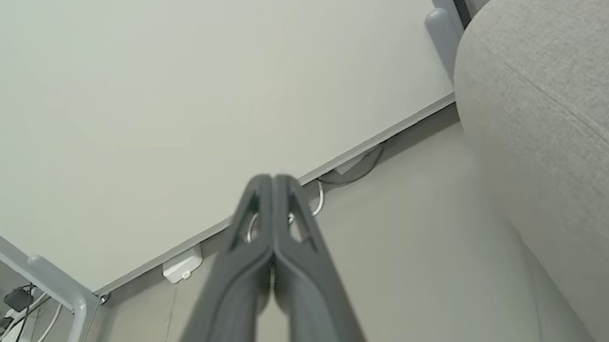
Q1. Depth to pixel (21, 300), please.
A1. About 127.2 centimetres from the camera.

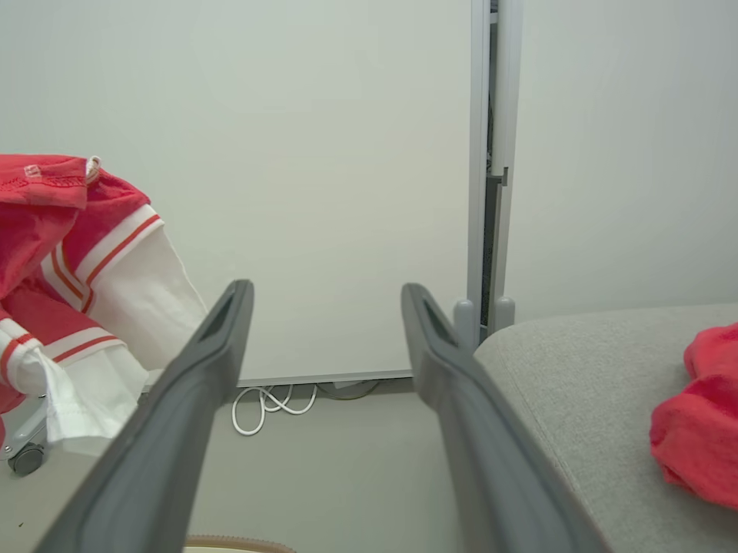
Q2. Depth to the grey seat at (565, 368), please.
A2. About 40.4 centimetres from the camera.

